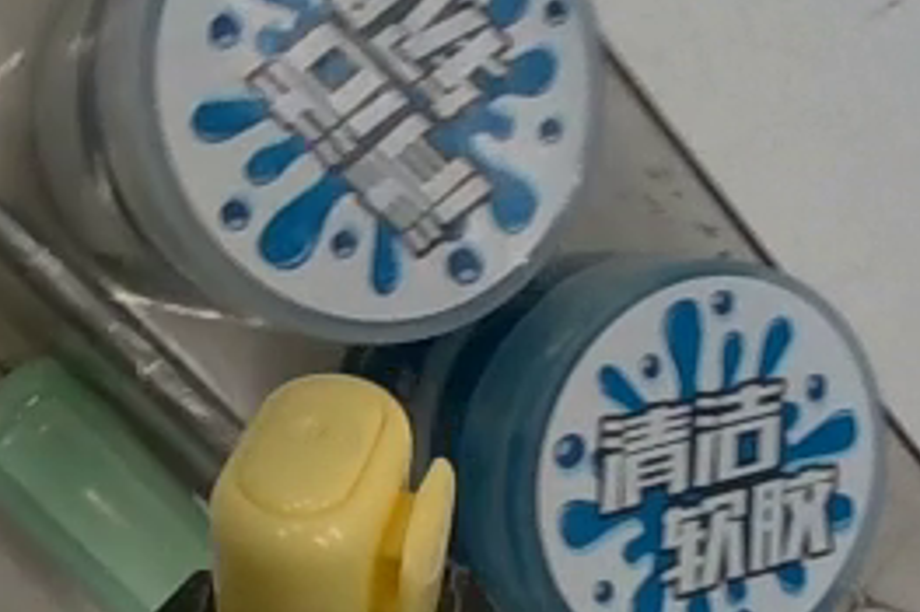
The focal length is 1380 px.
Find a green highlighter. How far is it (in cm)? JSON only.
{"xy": [43, 445], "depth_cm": 21.1}
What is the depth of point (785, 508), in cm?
20.4
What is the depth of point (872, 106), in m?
0.289
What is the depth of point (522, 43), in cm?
17.6
